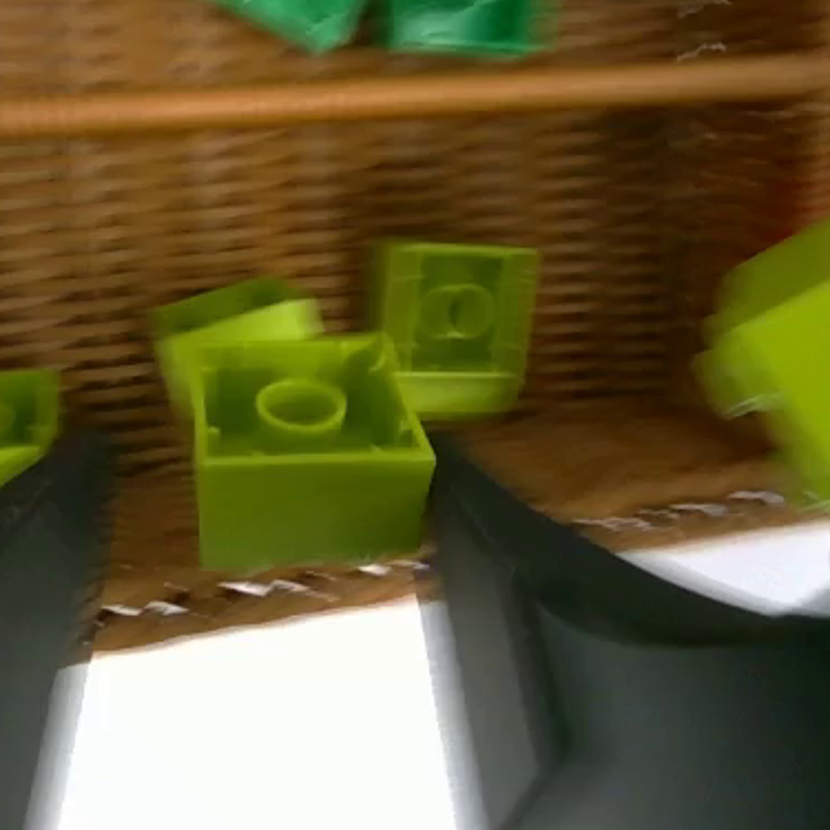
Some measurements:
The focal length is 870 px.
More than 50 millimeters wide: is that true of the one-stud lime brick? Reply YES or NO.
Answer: NO.
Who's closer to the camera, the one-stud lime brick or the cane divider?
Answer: The one-stud lime brick.
